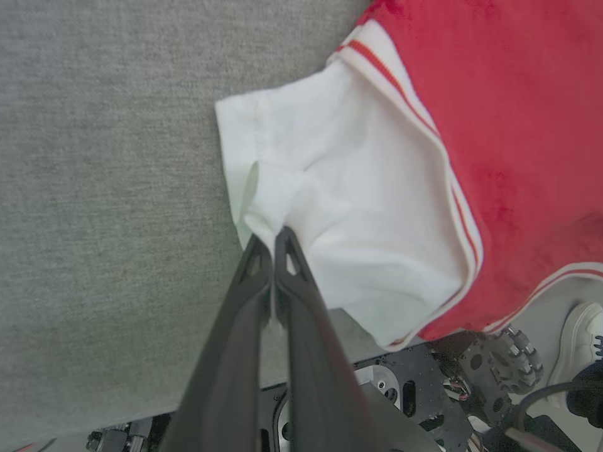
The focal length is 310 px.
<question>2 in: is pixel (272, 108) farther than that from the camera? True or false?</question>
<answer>true</answer>
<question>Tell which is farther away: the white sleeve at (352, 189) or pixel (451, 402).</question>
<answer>pixel (451, 402)</answer>
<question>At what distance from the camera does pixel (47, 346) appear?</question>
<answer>10.1 cm</answer>
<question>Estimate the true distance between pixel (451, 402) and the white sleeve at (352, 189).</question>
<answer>52.6 cm</answer>
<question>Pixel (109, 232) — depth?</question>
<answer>9.9 cm</answer>
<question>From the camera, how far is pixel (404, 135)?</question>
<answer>11.7 cm</answer>
